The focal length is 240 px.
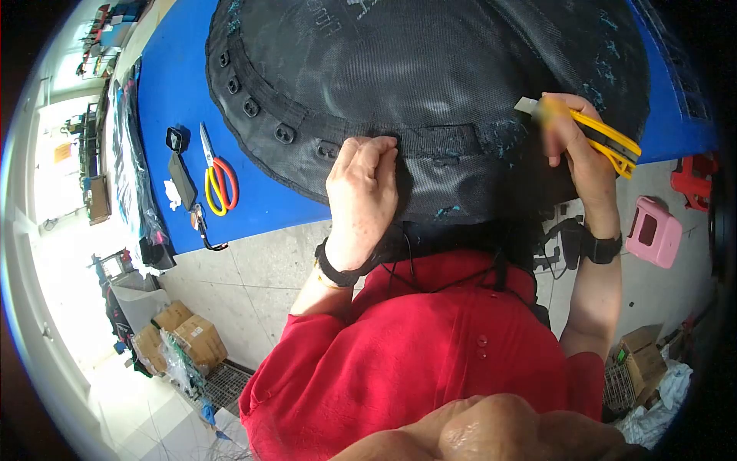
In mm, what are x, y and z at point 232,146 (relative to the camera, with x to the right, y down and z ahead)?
(-260, -153, 389)

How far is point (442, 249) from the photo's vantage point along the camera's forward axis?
1.247 ft

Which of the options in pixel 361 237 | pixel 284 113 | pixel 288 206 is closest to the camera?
pixel 361 237

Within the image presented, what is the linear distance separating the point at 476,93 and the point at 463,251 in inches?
9.71

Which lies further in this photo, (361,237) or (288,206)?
(288,206)

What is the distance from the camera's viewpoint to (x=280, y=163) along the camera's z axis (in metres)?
0.348

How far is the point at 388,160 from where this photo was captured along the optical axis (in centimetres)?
26.2

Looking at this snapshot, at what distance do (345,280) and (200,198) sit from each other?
41.3 centimetres

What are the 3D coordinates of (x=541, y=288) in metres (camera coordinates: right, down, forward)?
(0.889, 0.323, 0.923)

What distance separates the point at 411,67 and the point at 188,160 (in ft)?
1.729

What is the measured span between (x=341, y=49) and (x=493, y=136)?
23.3 centimetres

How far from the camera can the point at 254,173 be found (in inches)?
14.78

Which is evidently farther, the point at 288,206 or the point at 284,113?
the point at 288,206

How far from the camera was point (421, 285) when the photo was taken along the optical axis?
1.209 ft

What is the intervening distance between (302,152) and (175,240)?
1.892 feet

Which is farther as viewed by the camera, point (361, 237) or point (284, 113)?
point (284, 113)

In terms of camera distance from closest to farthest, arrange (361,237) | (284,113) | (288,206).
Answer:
(361,237) < (284,113) < (288,206)

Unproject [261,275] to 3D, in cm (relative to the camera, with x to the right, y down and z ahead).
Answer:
(-72.9, 35.1, 150.2)

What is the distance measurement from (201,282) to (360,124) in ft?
8.187

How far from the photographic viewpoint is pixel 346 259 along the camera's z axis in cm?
27.1

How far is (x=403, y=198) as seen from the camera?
0.310 meters

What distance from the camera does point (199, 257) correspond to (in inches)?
72.25

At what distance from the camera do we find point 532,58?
0.603 ft
